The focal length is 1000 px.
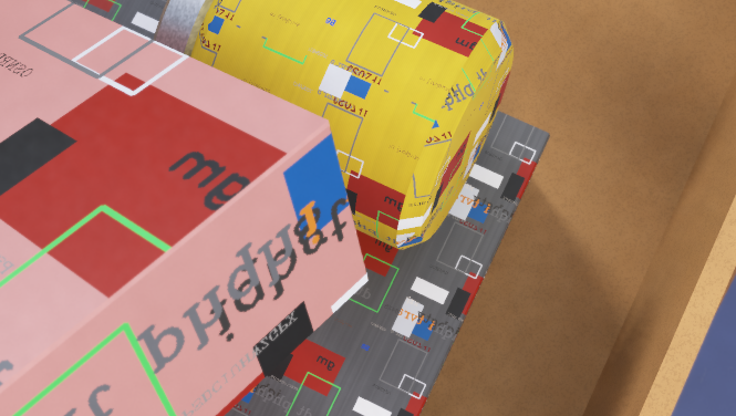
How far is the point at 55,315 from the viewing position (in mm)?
213

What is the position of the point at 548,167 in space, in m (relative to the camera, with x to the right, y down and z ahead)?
(0.082, -0.018, 0.458)

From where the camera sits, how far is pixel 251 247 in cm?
24.1

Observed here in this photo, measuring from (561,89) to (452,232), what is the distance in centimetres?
11.4

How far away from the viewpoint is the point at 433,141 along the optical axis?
309mm

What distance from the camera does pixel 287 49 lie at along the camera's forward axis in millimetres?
318

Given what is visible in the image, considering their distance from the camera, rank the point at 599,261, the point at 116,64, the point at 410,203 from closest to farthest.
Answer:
the point at 116,64
the point at 410,203
the point at 599,261

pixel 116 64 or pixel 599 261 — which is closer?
pixel 116 64

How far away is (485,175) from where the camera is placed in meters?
0.395

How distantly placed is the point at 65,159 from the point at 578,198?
26.5 cm

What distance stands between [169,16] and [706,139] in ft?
0.822

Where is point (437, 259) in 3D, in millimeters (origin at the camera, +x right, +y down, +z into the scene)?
(27, 20, 388)

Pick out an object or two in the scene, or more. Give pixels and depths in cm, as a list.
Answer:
- jar [356, 72]: 31.3 cm

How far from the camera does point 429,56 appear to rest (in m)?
0.312

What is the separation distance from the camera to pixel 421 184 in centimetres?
31.5

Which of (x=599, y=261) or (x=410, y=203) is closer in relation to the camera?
(x=410, y=203)

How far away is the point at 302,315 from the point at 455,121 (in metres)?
0.083

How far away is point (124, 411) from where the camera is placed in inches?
9.05
